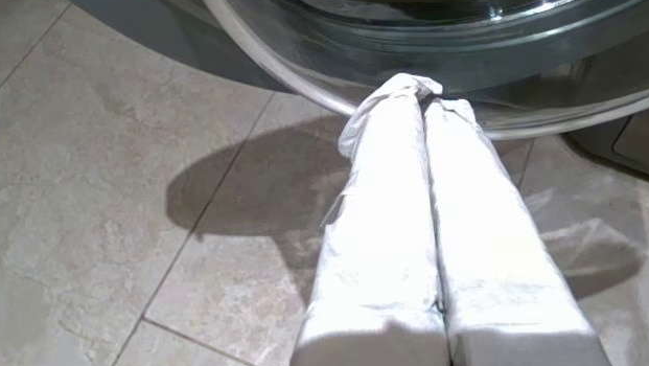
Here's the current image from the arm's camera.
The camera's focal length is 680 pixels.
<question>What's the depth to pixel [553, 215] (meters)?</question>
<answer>0.806 meters</answer>
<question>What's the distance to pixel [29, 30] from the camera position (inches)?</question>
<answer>37.7 inches</answer>
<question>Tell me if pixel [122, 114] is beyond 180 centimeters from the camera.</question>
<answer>nope</answer>
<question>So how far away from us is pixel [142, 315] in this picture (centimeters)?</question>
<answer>75.8 centimeters</answer>
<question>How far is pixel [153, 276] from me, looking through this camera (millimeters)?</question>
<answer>779 millimeters</answer>
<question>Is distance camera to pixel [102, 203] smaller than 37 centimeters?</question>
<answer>nope</answer>
